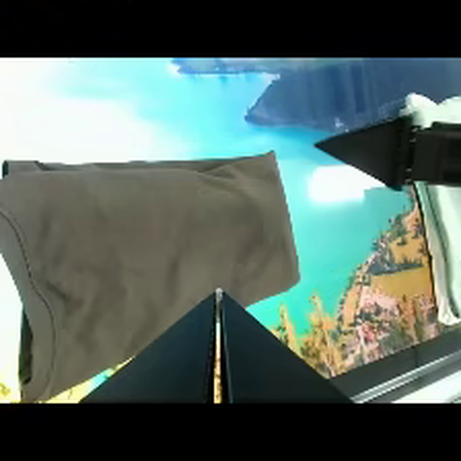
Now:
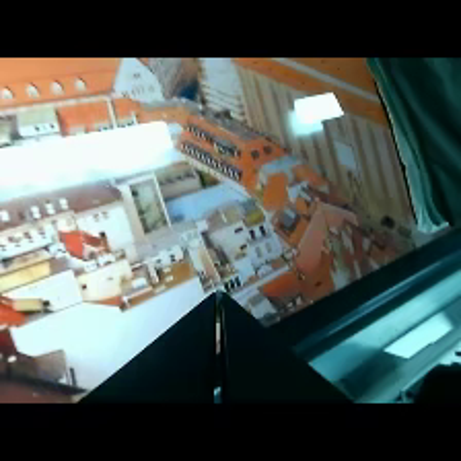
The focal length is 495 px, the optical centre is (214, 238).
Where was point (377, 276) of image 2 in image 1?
[398, 359]
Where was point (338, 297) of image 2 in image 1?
[360, 372]
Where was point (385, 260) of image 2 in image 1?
[407, 344]
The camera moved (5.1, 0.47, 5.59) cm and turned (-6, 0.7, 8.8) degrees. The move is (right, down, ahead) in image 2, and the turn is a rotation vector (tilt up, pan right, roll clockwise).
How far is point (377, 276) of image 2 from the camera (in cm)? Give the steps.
Same point in image 1: (398, 359)
Lens distortion: small
Without the rotation = (398, 359) rotated by (6, -0.7, -8.8) degrees = (400, 277)
Disparity in x = 400 - 377 = 23 px
Pixels from centre = 400 - 214 = 186 px
Depth = (focal length * move right - pixels from centre * move ahead) / disparity = (495 * 5.1 - 186 * 5.59) / 23 = (2524.5 - 1039.74) / 23 = 1484.76 / 23 = 64.6 cm
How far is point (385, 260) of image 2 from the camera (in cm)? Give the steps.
Same point in image 1: (407, 344)
Lens distortion: small
Without the rotation = (407, 344) rotated by (6, -0.7, -8.8) degrees = (407, 261)
Disparity in x = 407 - 385 = 22 px
Pixels from centre = 407 - 214 = 193 px
Depth = (focal length * move right - pixels from centre * move ahead) / disparity = (495 * 5.1 - 193 * 5.59) / 22 = (2524.5 - 1078.87) / 22 = 1445.63 / 22 = 65.7 cm
